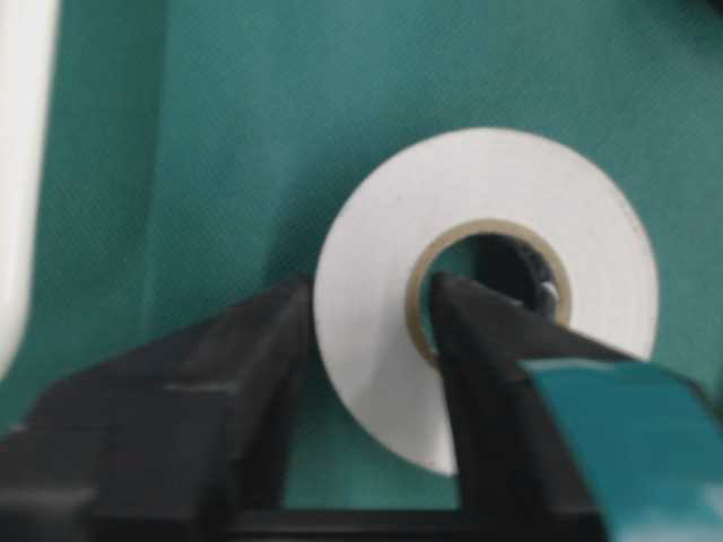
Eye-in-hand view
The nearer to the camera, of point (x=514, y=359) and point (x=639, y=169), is point (x=514, y=359).
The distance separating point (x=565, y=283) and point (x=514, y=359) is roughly 6.3 cm.
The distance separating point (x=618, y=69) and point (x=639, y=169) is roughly 2.5 cm.
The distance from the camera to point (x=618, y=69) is 17.3 cm.
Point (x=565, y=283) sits 15.7 cm from the camera.
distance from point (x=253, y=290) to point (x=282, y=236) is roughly 1.4 cm
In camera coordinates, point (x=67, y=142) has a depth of 16.5 cm.
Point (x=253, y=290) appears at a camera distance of 16.9 cm.
